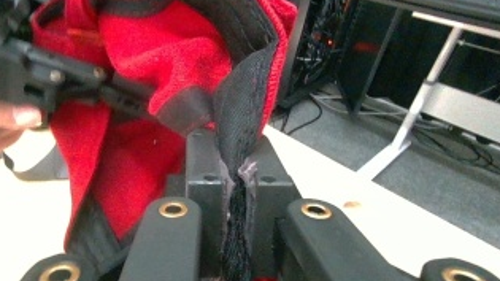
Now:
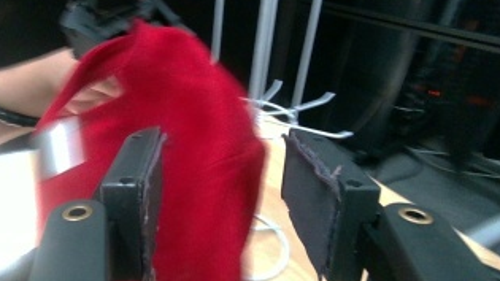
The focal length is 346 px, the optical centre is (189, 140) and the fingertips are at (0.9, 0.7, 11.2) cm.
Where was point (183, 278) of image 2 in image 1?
out of view
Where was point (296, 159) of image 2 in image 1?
[212, 265]
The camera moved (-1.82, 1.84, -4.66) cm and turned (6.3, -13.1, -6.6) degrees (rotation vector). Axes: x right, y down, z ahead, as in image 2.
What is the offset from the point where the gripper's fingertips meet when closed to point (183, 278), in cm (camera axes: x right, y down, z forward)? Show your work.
In image 1: out of view, so can't triangulate
Estimated depth ~ 15.3 cm
Right of the camera = (x - centre x) * depth / focal length = (183 - 189) * 15.3 / 346 = -0.3 cm
Down from the camera = (y - centre y) * depth / focal length = (278 - 140) * 15.3 / 346 = 6.1 cm
Offset = (right, down, depth) - fingertips = (-0.3, 6.1, 15.3) - (0.9, 0.7, 11.2) = (-1.2, 5.4, 4.1) cm
Would the fingertips close on that exact spot? no
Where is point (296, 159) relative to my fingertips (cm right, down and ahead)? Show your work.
In image 1: (212, 265)
Lens distortion: small
Without the rotation = (212, 265) rotated by (-6.3, 13.1, 6.6) degrees = (279, 323)
Parallax in y = 323 - 159 = 164 px
Pixels from centre = 323 - 140 = 183 px
Depth = (focal length * move down - pixels from centre * move ahead) / parallax = (346 * 1.84 - 183 * (-4.66)) / 164 = (636.64 - (-852.78)) / 164 = 1489.42 / 164 = 9.1 cm
Right of the camera = (x - centre x) * depth / focal length = (296 - 189) * 9.1 / 346 = 2.8 cm
Down from the camera = (y - centre y) * depth / focal length = (159 - 140) * 9.1 / 346 = 0.5 cm
Offset = (right, down, depth) - fingertips = (2.8, 0.5, 9.1) - (0.9, 0.7, 11.2) = (1.9, -0.2, -2.1) cm
Would the fingertips close on that exact spot? yes
